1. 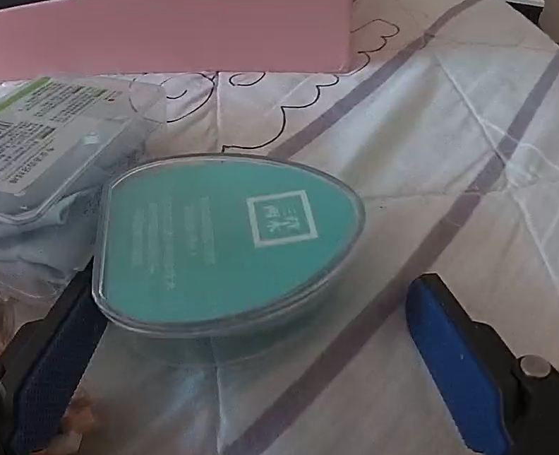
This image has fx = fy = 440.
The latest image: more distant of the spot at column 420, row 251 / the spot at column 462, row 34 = The spot at column 462, row 34
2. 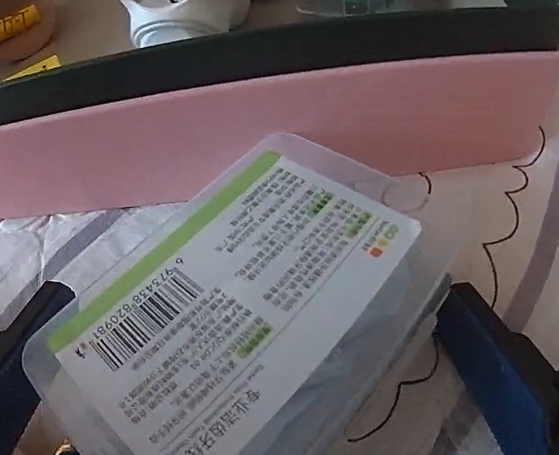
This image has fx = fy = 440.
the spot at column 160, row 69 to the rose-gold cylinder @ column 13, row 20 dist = 14.7 cm
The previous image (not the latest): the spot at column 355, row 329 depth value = 11.8 cm
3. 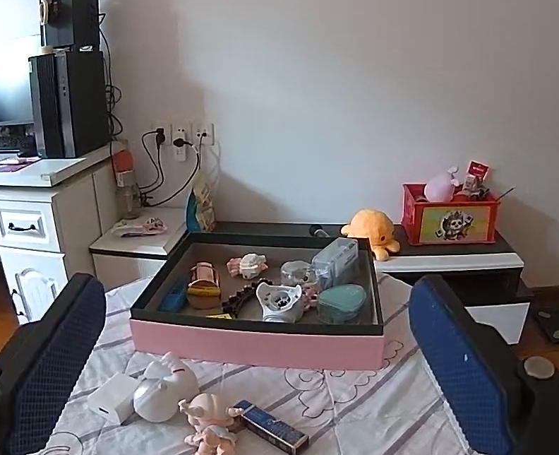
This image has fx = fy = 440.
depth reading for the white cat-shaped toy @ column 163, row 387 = 37.1 cm
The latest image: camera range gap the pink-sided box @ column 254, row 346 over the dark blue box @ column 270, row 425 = 9.1 cm
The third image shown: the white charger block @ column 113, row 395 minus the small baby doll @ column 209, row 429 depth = 5.7 cm
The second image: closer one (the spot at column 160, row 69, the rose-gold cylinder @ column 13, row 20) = The spot at column 160, row 69
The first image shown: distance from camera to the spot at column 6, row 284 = 10.8 cm
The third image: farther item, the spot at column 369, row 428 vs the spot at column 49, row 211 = The spot at column 49, row 211
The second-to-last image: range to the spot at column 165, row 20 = 13.2 cm
